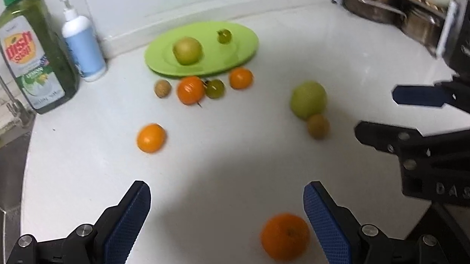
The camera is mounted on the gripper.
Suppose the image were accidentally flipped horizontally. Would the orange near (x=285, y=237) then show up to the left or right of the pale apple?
left

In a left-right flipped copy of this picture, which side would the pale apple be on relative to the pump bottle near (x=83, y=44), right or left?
left

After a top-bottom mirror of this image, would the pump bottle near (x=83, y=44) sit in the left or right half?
left

